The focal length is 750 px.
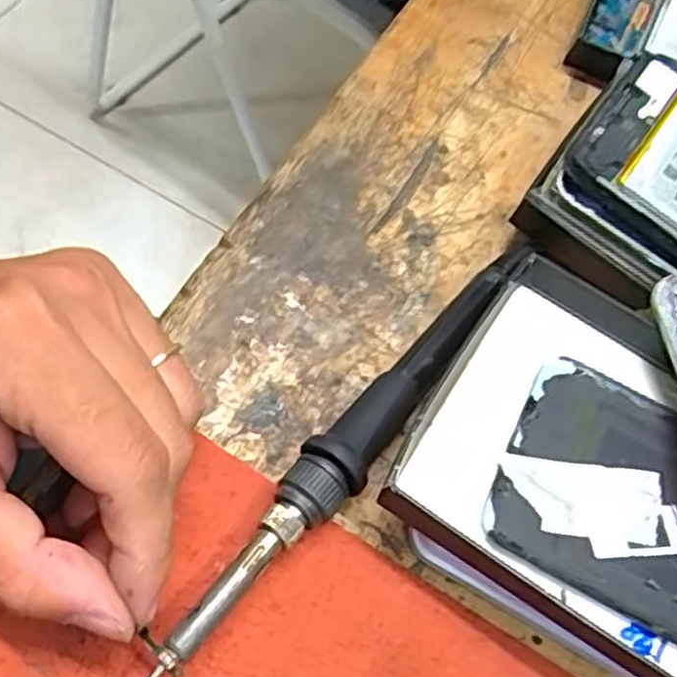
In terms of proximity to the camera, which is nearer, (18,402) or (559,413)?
(18,402)

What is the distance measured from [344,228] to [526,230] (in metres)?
0.067

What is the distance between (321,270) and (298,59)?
985mm

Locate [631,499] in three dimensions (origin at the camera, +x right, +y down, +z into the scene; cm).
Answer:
(8.8, 4.9, 23.1)

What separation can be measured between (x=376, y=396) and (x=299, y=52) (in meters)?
1.039

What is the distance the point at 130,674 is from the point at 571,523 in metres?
0.136

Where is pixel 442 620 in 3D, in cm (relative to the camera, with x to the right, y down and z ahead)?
(3.1, 8.5, 22.3)

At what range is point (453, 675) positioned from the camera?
21.7 centimetres

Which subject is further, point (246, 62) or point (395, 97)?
point (246, 62)

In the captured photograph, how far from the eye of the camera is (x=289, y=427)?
0.248 metres

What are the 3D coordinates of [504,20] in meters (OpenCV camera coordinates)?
(0.072, -0.139, 0.350)

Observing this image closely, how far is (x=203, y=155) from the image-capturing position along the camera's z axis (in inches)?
45.34

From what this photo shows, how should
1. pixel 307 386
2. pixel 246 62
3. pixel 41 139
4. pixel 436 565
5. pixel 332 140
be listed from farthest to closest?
pixel 246 62
pixel 41 139
pixel 332 140
pixel 307 386
pixel 436 565

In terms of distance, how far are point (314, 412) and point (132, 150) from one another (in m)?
0.972

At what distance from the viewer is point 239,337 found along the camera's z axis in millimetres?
259

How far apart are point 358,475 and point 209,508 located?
4.7 cm

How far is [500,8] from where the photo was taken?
0.353 m

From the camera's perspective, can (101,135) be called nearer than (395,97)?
No

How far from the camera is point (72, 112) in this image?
111.8cm

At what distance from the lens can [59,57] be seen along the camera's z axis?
115.3cm

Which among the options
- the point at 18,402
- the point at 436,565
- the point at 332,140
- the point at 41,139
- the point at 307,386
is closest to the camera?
the point at 18,402

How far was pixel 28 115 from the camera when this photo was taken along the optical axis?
1.107m

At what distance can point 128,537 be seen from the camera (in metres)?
0.174
